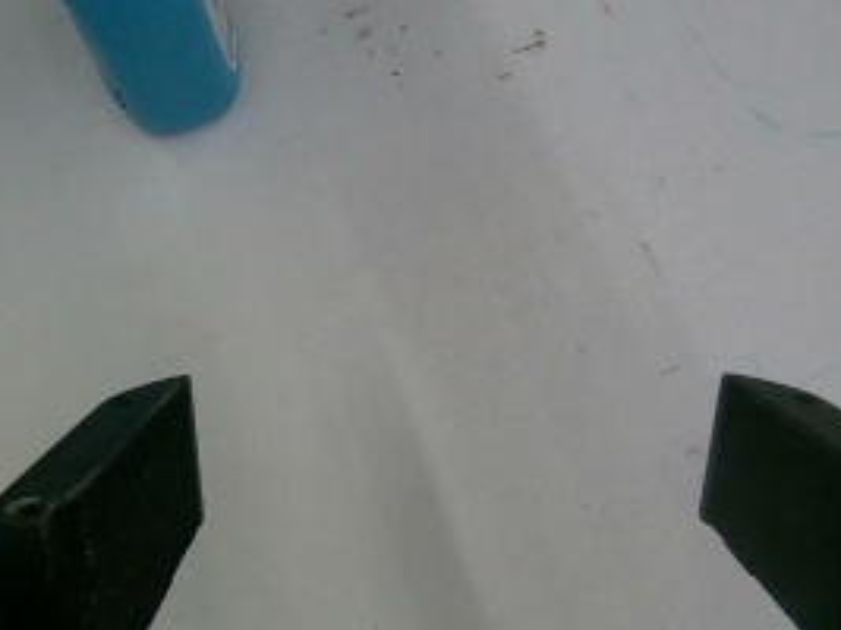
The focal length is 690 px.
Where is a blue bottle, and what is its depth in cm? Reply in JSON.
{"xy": [162, 39], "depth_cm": 20.7}
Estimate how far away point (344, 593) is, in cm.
20.9
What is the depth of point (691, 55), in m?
0.259
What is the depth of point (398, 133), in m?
0.252
